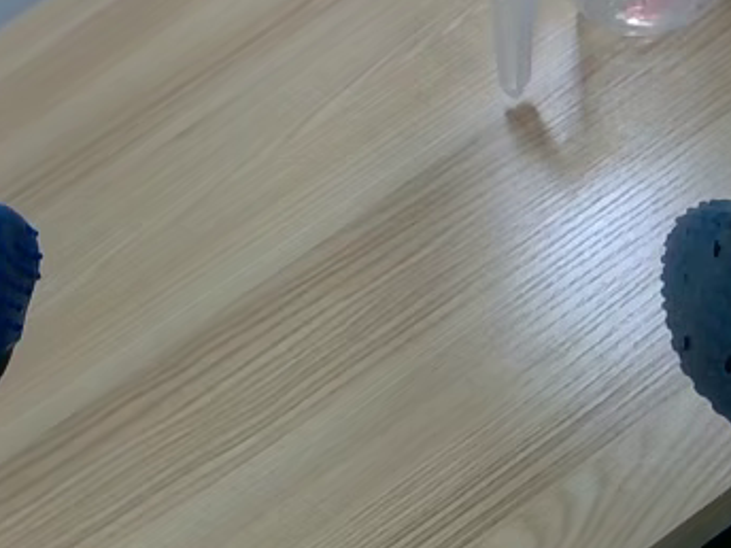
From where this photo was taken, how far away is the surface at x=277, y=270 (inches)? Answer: 16.5 inches.
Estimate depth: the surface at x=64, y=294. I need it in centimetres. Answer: 45.8 centimetres.
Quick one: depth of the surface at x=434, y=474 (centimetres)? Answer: 33.9 centimetres.
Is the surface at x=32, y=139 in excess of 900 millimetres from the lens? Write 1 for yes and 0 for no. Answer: 0
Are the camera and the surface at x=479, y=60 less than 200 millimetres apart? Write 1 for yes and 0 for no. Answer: 0
